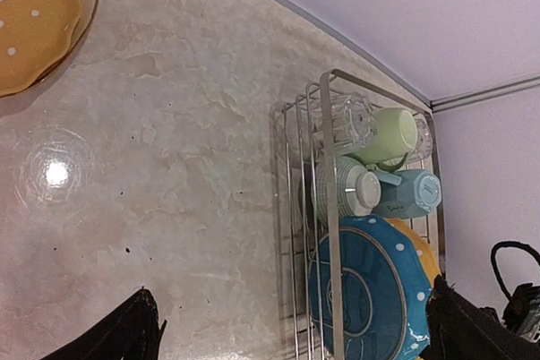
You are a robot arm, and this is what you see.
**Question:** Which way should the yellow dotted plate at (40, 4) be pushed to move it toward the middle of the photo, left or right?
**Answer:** right

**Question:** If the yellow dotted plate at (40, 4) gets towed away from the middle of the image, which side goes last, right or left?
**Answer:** right

